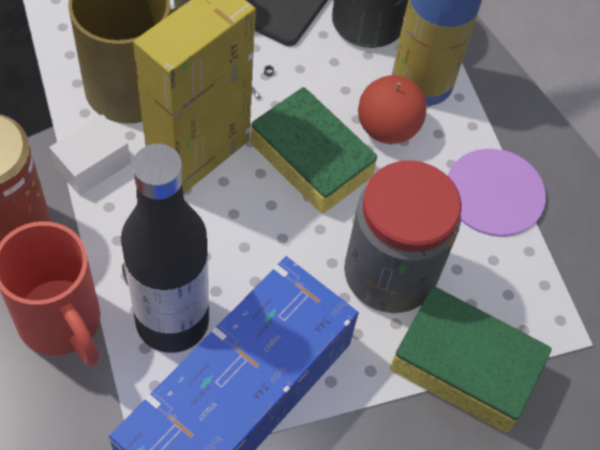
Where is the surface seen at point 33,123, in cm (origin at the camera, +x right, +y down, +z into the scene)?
(-38.7, -14.7, 151.4)

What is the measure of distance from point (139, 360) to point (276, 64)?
0.318 meters

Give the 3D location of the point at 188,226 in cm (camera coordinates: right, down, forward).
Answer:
(-7.5, 0.1, 69.1)

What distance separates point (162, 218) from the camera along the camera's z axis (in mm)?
666

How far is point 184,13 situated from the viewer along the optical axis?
30.32 inches

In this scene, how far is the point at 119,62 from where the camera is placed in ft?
2.804

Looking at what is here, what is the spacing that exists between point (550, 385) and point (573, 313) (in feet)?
0.227

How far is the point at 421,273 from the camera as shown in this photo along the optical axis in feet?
2.592

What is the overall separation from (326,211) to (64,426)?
0.928 feet

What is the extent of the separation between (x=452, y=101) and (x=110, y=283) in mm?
358

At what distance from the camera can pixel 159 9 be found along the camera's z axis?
0.897 meters

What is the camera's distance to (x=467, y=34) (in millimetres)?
889

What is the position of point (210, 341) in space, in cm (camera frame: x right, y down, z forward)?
(-6.6, 8.6, 76.1)

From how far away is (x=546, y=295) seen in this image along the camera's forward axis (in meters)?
0.873

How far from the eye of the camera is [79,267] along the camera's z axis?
0.808 meters

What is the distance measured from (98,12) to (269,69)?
16.5 cm

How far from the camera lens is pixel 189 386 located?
0.743m
